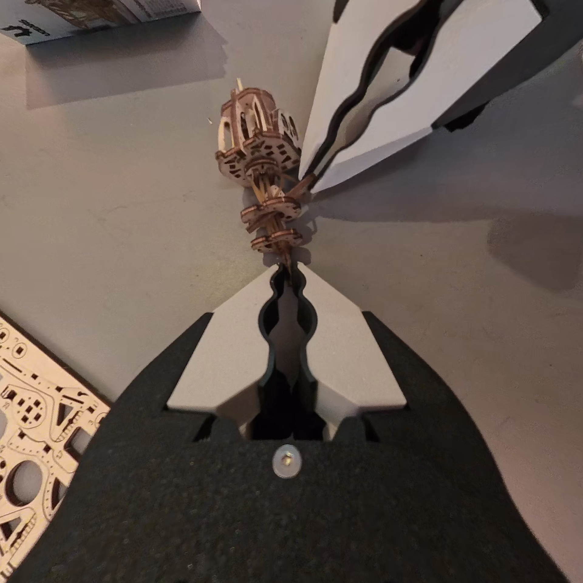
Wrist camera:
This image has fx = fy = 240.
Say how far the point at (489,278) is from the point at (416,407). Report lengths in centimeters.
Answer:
12.2 centimeters
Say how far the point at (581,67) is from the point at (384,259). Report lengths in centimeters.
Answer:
20.7 centimeters
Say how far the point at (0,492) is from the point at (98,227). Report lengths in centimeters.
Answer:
15.8 centimeters
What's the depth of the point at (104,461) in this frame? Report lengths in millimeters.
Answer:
53 millimeters
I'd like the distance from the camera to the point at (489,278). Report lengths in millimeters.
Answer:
144 millimeters
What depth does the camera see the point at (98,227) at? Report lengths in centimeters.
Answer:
17.1 centimeters
